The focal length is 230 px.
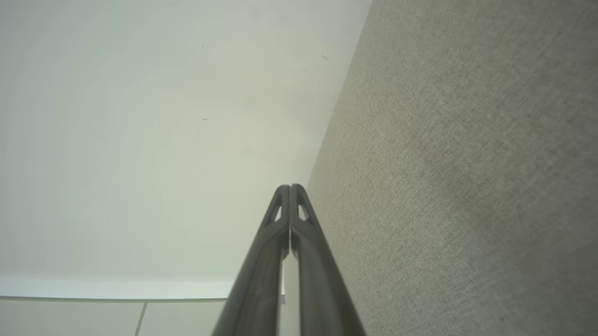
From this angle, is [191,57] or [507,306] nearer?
[507,306]

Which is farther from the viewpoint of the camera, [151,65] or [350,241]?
[151,65]

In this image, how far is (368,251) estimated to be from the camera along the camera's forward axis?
228 mm

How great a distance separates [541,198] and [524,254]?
0.090ft

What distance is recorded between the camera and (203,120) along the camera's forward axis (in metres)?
0.52

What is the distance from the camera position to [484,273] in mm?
121

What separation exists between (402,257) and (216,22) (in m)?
0.50

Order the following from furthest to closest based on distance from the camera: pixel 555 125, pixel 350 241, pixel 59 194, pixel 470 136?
pixel 59 194
pixel 350 241
pixel 470 136
pixel 555 125

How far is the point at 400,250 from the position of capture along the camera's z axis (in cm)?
18.3

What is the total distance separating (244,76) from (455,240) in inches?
19.06

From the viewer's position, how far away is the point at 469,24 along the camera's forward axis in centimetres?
14.1

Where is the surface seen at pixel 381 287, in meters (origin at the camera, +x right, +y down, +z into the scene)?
(0.073, 0.089, 0.201)

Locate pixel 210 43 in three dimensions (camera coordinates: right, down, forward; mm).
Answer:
(-174, -281, 441)

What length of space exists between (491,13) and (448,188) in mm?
106

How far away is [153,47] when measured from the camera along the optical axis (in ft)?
1.41

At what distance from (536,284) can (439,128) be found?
0.11m

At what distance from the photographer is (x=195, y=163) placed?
0.58 m

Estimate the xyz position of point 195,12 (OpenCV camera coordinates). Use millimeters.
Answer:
(-187, -317, 406)

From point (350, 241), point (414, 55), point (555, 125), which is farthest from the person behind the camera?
point (350, 241)

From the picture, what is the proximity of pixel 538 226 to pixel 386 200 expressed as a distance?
11.5 cm

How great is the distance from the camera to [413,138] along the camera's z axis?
18.5 cm

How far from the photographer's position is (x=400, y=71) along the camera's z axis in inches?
8.37

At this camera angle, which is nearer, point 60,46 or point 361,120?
point 361,120
